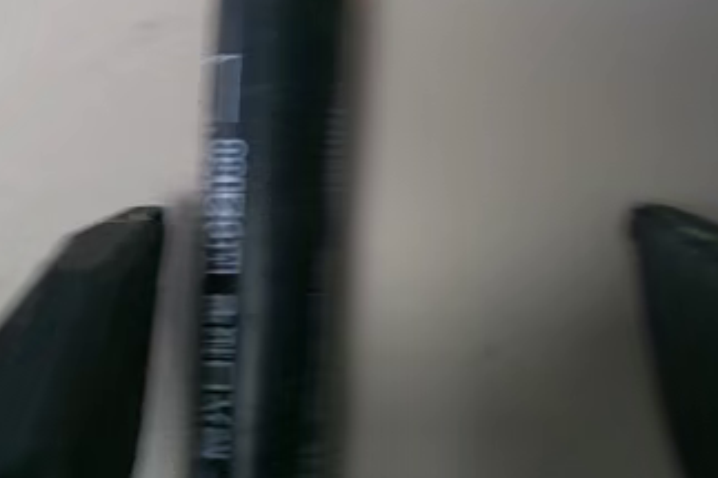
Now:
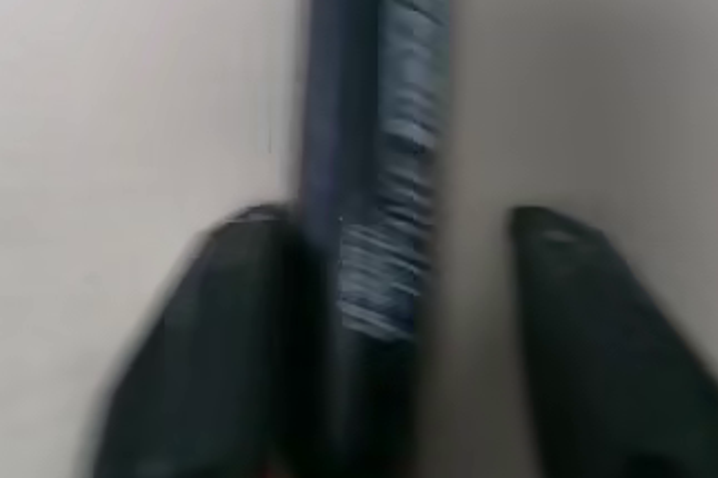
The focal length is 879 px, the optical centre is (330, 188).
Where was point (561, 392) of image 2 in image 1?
on the gripper
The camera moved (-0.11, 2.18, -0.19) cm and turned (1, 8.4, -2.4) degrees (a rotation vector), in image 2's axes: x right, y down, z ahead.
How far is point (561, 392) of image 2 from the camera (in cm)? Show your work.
In image 1: it moves with the camera, so can't triangulate
Depth ≈ 9.3 cm
